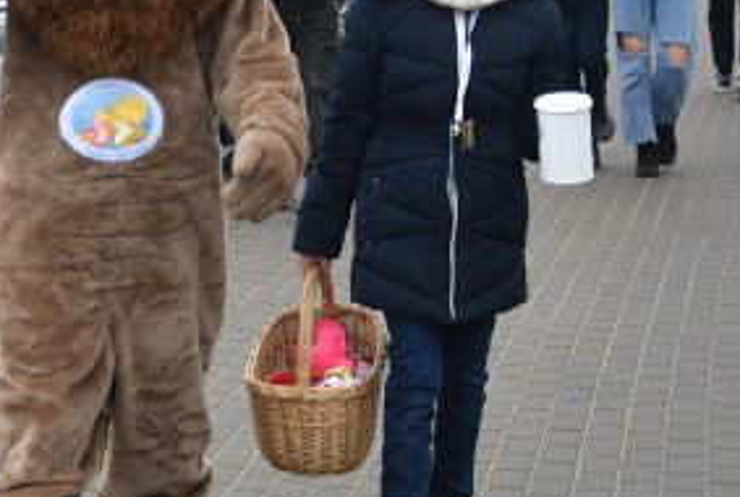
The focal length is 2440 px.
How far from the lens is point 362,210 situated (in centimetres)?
615

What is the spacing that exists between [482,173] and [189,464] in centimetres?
102

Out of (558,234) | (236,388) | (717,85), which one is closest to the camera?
(236,388)

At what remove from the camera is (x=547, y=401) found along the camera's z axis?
850 centimetres

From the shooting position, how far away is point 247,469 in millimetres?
7593

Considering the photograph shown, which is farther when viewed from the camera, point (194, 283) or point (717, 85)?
point (717, 85)

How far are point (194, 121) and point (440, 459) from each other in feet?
3.65

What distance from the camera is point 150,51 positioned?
588 cm

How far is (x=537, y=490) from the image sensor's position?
7.33m

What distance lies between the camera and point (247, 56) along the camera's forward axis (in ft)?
19.6

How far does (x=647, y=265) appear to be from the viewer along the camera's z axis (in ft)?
36.9

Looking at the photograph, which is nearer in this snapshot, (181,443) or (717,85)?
(181,443)

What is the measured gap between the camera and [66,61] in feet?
19.2

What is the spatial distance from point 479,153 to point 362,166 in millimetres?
299

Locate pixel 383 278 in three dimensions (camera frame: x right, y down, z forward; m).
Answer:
(0.03, 0.07, 6.04)

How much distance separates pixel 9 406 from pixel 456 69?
4.51 feet

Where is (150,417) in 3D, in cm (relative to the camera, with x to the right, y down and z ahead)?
(-54, 41, 598)

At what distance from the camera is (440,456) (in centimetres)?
634

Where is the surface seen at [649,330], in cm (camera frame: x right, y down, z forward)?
(111, 33, 979)

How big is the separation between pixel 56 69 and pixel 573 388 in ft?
11.0

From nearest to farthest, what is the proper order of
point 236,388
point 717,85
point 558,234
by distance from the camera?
1. point 236,388
2. point 558,234
3. point 717,85

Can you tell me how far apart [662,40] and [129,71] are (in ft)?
26.3
